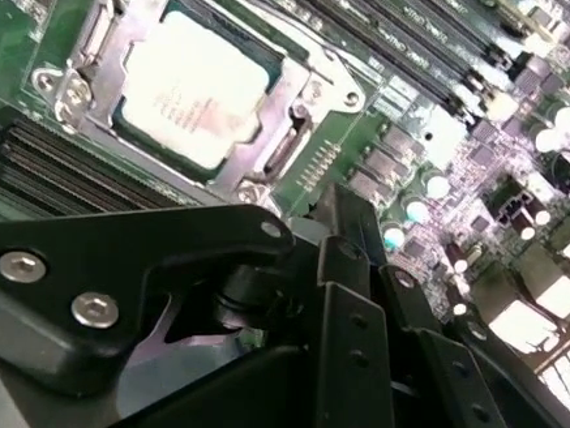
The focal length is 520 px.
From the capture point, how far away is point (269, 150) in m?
0.19

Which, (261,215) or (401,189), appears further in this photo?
(401,189)

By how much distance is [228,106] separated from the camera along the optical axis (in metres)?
0.18

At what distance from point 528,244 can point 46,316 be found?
7.67 inches

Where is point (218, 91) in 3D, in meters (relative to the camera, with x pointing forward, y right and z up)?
(0.182, -0.023, 0.042)

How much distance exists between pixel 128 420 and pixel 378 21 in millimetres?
151

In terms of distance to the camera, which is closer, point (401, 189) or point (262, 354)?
point (262, 354)

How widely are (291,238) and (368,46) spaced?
3.65 inches

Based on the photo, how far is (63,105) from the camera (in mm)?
192

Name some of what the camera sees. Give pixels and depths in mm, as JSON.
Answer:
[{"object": "metal socket bracket", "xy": [85, 50], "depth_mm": 180}]

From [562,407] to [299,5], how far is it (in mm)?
140

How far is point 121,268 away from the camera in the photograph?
0.268ft

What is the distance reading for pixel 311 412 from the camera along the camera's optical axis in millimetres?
67

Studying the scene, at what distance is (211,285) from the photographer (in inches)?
4.20

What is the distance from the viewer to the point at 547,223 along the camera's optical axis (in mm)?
205

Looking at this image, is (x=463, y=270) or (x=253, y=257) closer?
(x=253, y=257)

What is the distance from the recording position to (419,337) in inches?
3.83

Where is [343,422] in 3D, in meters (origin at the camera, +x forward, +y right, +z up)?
(0.066, 0.008, -0.027)
